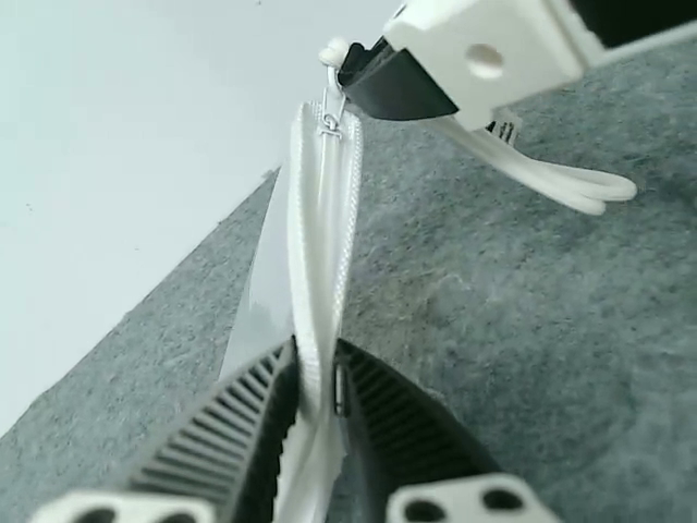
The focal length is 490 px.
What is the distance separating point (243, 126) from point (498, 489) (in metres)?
0.459

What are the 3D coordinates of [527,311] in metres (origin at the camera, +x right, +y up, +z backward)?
(0.088, -0.022, -0.239)

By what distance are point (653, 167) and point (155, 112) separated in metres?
0.386

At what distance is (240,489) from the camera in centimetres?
7.6

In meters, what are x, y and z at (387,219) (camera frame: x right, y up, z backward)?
(0.026, 0.030, -0.320)

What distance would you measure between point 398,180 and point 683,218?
165 mm

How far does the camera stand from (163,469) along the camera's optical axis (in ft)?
0.264

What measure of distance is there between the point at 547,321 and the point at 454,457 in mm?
168

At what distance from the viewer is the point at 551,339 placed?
8.86 inches

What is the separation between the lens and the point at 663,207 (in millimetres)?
237

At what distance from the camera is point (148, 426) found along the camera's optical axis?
1.118 feet

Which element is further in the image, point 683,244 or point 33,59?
point 33,59

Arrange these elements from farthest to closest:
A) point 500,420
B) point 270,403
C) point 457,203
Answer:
point 457,203 > point 500,420 > point 270,403

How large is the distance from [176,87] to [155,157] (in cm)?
6.5

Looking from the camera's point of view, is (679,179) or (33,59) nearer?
(679,179)

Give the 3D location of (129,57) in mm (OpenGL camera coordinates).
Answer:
(-180, 173, -408)

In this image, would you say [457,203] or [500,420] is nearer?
[500,420]

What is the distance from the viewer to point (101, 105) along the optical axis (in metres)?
0.414

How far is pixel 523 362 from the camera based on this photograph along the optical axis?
226 millimetres

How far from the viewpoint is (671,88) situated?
0.270 m

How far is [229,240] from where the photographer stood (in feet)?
1.364

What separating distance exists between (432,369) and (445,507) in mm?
182

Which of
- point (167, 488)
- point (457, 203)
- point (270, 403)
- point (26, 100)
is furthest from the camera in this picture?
point (26, 100)
